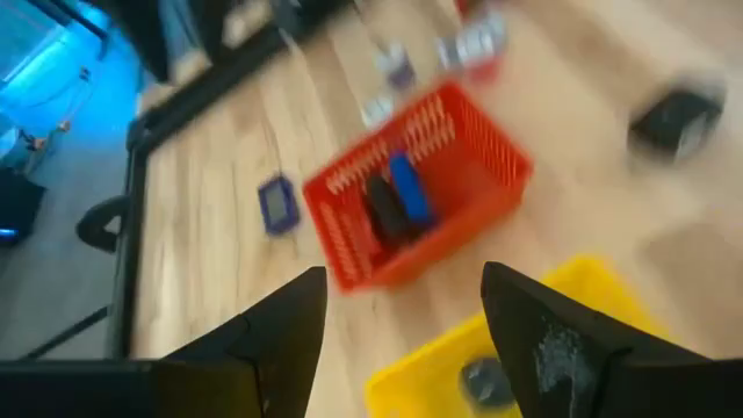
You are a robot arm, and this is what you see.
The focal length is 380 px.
Prompt: How far sideways must you move the gripper to be aligned with the yellow tray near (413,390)? A rough figure will do.
Response: 17 millimeters right

Prompt: What's the image-vertical offset of the yellow tray from the gripper's line in the wrist camera? A rough figure will do.
Response: 145 millimeters down

Prompt: In the approach direction, what's the distance between the fingertips and the yellow tray? A rough figure will do.
Response: 101 millimeters

